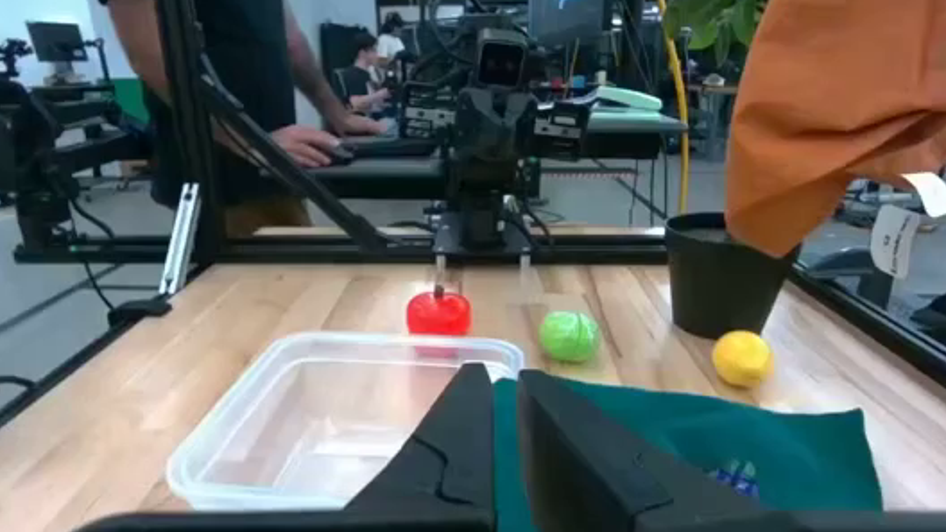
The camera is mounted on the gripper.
If x were measured leftward from the right edge, which of the yellow lemon and the image centre would have the higher x, the object or the centre? the centre
Gust hitting the yellow lemon on its outward-facing side: would it move right or left in the photo? left
